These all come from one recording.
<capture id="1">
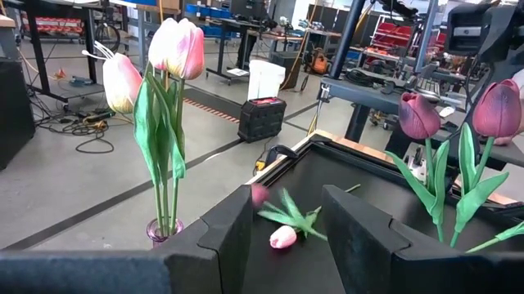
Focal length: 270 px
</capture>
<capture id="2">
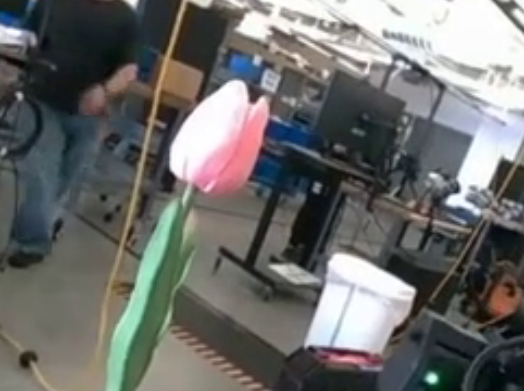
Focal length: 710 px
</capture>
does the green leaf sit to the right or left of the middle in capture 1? right
